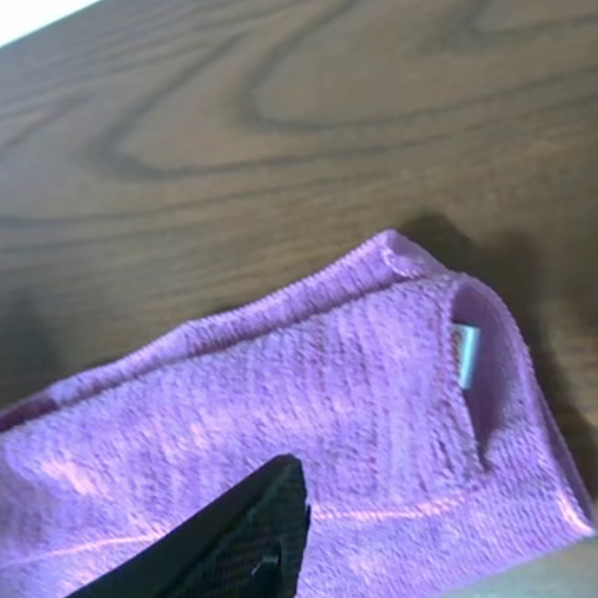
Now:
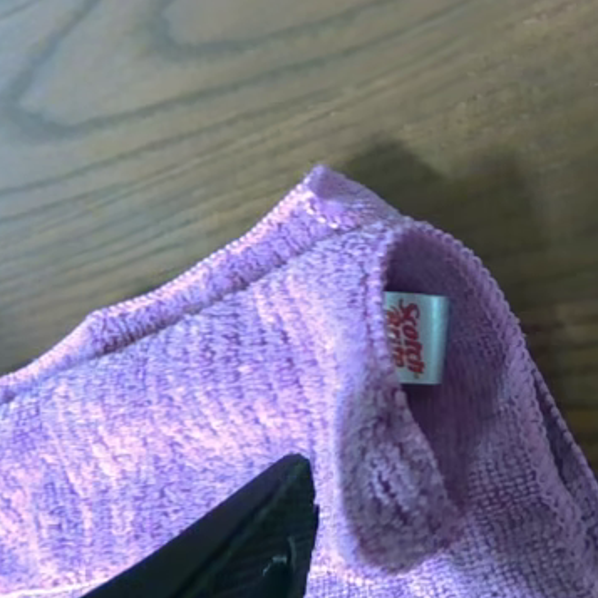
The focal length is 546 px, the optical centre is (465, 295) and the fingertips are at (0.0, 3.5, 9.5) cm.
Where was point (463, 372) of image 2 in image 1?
[486, 381]
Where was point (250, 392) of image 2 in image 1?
[330, 387]
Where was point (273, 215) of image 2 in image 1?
[345, 260]
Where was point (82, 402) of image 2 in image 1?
[189, 389]
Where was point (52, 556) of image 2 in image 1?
[144, 510]
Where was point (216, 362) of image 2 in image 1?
[305, 364]
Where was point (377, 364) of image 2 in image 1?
[444, 366]
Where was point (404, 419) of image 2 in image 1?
[460, 403]
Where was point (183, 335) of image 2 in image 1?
[278, 343]
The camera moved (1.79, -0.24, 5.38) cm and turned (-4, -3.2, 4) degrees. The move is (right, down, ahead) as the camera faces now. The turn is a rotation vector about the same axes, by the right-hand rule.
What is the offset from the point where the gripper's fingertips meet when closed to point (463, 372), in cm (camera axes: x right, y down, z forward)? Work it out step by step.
Same point in image 1: (486, 381)
Lens distortion: small
Corrected for the turn = (486, 381) rotated by (4, 3.2, -4) degrees = (521, 340)
Shift in x = 521 - 463 = 58 px
Pixels from centre = 521 - 465 = 56 px
Depth = (focal length · move right - pixels from centre · move ahead) / shift = (546 · 1.79 - 56 · 5.38) / 58 = (977.34 - 301.28) / 58 = 676.06 / 58 = 11.7 cm
Right of the camera = (x - centre x) · depth / focal length = (463 - 465) · 11.7 / 546 = 0.0 cm
Down from the camera = (y - centre y) · depth / focal length = (372 - 295) · 11.7 / 546 = 1.6 cm
Offset = (right, down, depth) - fingertips = (0.0, 1.6, 11.7) - (0.0, 3.5, 9.5) = (0.0, -1.9, 2.2) cm
Between the fingers? no
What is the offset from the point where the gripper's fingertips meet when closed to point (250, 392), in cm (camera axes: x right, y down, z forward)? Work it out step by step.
Same point in image 1: (330, 387)
Lens distortion: small
Corrected for the turn = (330, 387) rotated by (4, 3.2, -4) degrees = (368, 355)
Shift in x = 368 - 250 = 118 px
Pixels from centre = 368 - 465 = -97 px
Depth = (focal length · move right - pixels from centre · move ahead) / shift = (546 · 1.79 - (-97) · 5.38) / 118 = (977.34 - (-521.86)) / 118 = 1499.2 / 118 = 12.7 cm
Right of the camera = (x - centre x) · depth / focal length = (250 - 465) · 12.7 / 546 = -5.0 cm
Down from the camera = (y - centre y) · depth / focal length = (392 - 295) · 12.7 / 546 = 2.3 cm
Offset = (right, down, depth) - fingertips = (-5.0, 2.3, 12.7) - (0.0, 3.5, 9.5) = (-5.0, -1.2, 3.2) cm
Between the fingers? no
